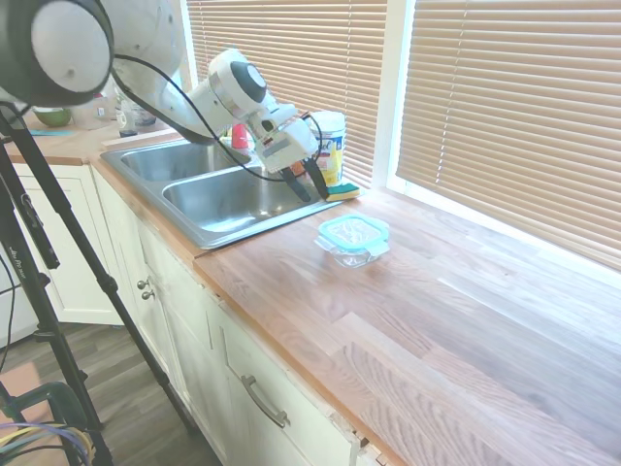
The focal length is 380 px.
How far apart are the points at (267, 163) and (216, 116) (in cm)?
21.9
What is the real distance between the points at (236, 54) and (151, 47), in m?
0.30
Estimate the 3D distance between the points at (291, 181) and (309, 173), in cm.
9.1
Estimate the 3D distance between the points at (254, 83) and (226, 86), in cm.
5.0
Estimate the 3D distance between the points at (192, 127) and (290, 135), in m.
0.18
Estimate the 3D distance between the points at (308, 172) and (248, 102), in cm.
18.8
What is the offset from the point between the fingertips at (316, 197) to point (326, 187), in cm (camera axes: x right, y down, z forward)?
2.0, -1.6, -4.6
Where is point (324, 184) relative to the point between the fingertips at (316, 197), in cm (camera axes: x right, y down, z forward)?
1.6, -2.2, -4.9
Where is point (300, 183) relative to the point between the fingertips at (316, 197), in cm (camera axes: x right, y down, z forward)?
-3.8, -3.6, 2.6
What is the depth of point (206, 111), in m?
0.68
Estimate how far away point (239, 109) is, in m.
0.69
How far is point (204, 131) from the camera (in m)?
0.71
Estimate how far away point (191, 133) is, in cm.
70.1
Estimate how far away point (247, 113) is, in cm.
70.8
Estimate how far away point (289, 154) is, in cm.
79.2
